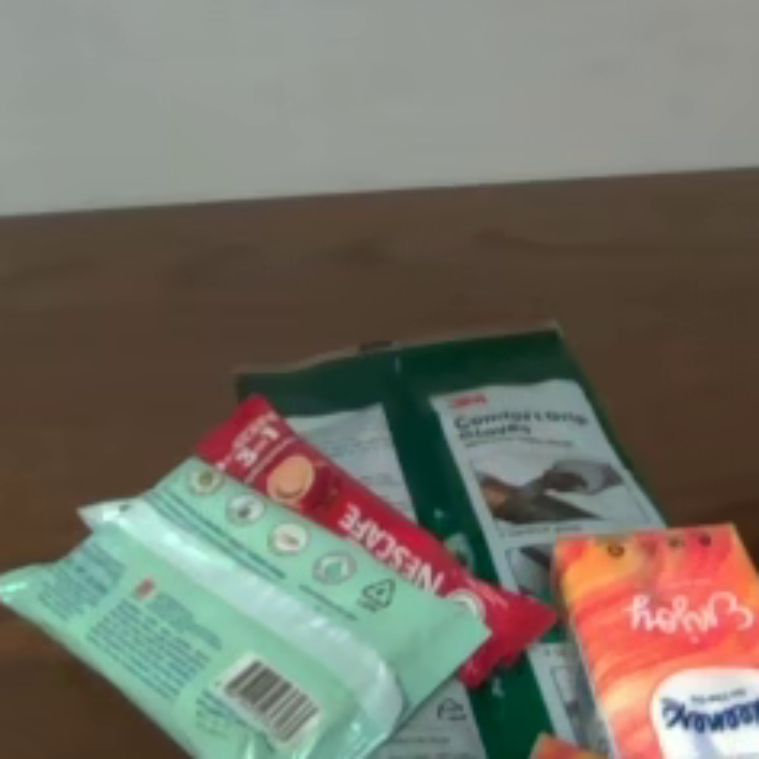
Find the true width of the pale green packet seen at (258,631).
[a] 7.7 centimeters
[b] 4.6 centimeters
[a]
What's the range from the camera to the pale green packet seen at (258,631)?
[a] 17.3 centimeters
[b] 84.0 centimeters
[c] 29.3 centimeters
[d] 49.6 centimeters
[c]
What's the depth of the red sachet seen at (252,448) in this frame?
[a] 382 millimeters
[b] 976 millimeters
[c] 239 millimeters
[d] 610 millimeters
[a]
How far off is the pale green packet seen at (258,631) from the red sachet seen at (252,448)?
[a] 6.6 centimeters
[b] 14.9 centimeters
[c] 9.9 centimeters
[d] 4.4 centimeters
[c]
